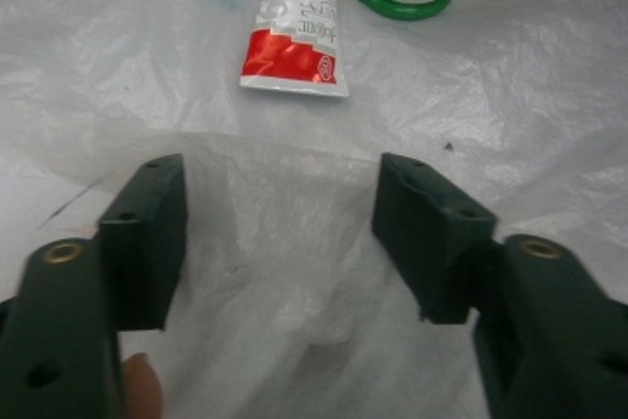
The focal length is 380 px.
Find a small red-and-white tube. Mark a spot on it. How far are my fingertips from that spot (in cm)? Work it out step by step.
Where the fingertips would meet: pixel (278, 193), depth ≈ 10.8 cm
Small red-and-white tube: pixel (293, 53), depth ≈ 11.6 cm
Forward = object depth - fingertip depth = 11.6 - 10.8 = 0.8 cm
Right of the fingertips ≈ 0.5 cm
Down from the fingertips ≈ -4.4 cm
Straight-line distance = sqrt(forward^2 + right^2 + down^2) = sqrt(0.8^2 + 0.5^2 + (-4.4)^2) = 4.5 cm
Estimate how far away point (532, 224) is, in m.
0.11
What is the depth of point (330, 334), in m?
0.09
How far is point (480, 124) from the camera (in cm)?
11.9
